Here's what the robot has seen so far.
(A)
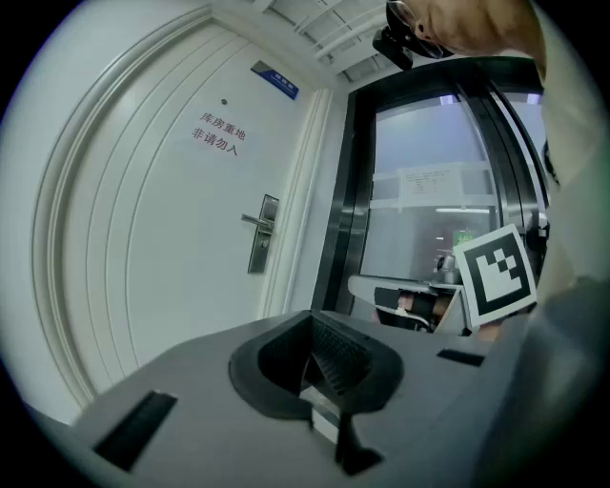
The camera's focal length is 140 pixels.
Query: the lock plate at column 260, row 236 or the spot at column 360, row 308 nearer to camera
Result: the lock plate at column 260, row 236
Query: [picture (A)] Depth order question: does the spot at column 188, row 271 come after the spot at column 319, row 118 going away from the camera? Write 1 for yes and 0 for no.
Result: 0
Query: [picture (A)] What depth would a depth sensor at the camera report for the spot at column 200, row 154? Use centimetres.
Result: around 38.8 cm
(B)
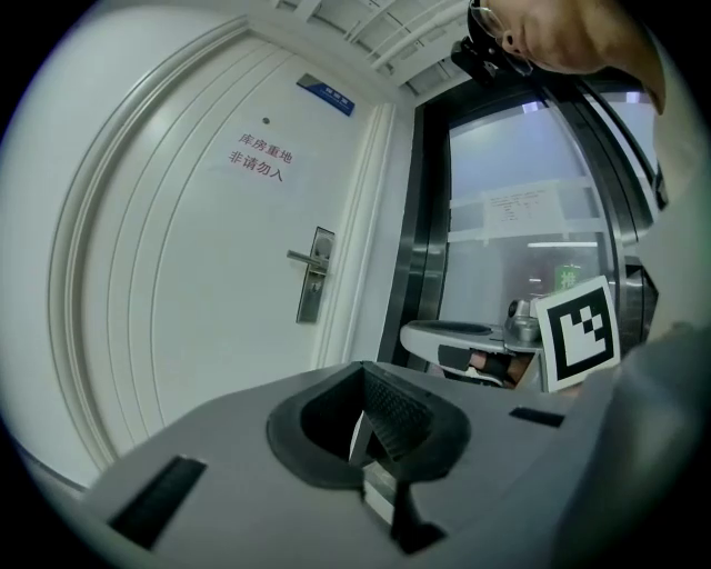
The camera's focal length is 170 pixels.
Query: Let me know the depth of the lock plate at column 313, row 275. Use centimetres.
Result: around 55.0 cm
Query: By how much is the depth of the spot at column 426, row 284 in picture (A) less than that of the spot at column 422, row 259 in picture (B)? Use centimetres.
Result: 66.0 cm
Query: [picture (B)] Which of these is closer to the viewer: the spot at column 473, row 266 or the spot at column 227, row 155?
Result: the spot at column 227, row 155
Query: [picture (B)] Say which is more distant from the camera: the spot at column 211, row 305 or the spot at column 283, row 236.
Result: the spot at column 283, row 236
